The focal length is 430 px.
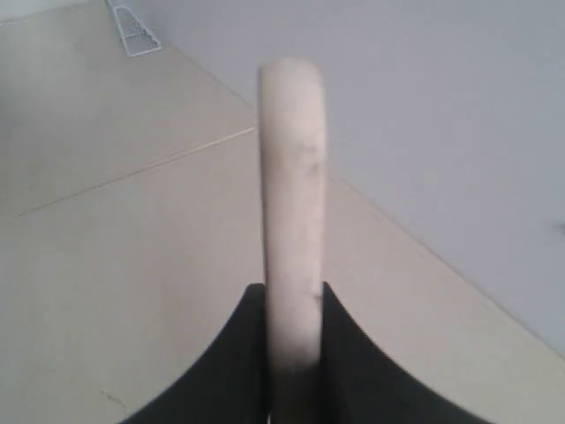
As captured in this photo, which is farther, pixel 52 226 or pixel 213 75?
pixel 213 75

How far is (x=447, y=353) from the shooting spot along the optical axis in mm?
399

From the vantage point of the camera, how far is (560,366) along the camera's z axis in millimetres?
381

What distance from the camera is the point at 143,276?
0.515 m

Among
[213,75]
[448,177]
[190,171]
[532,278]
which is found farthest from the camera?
[213,75]

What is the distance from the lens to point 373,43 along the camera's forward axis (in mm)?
443

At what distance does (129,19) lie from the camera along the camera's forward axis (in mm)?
1406

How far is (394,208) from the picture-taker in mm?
533

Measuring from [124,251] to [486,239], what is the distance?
41.8cm

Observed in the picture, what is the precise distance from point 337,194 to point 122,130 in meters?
0.454

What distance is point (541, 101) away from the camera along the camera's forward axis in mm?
309

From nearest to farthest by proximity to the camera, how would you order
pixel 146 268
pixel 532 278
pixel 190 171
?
pixel 532 278 → pixel 146 268 → pixel 190 171

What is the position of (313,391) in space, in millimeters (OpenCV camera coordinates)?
(7, 40, 90)

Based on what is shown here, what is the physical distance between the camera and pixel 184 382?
0.074 metres

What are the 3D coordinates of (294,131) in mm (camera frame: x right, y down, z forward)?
(2, -11, 75)

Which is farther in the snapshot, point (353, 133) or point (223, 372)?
point (353, 133)

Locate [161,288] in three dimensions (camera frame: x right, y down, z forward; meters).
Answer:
(-0.136, 0.106, 0.498)

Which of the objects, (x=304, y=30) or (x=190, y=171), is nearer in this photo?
(x=304, y=30)

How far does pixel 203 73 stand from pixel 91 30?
2.038ft

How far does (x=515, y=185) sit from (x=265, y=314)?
1.076 feet

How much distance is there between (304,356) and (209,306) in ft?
1.315

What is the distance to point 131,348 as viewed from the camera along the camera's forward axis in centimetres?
43.9

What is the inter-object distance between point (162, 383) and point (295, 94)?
15.68 inches
